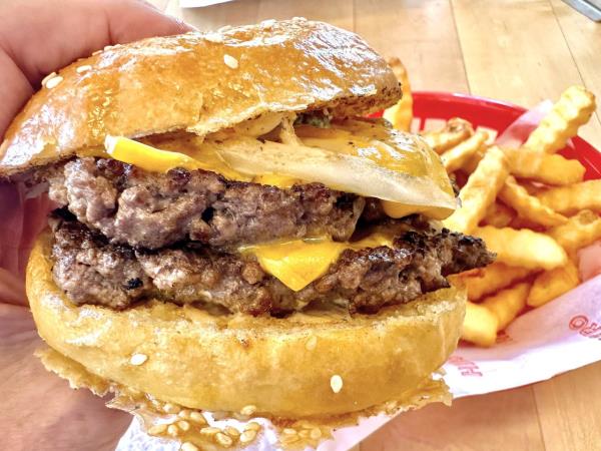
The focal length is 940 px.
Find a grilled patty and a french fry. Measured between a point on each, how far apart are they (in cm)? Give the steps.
Grilled patty: pixel (247, 279), depth ≈ 22.7 cm
French fry: pixel (523, 248), depth ≈ 32.2 cm
Gap across the image ≈ 8.9 cm
Depth gap = 32.2 - 22.7 = 9.5 cm
Distance = √(gap across the image² + depth gap²) = √(8.9² + 9.5²) = 13.0 cm
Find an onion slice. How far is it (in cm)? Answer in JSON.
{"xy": [333, 171], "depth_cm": 23.3}
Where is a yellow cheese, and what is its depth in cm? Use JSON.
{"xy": [310, 135], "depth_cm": 24.9}
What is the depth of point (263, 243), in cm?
23.1
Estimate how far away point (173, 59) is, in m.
0.228
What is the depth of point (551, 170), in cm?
34.3
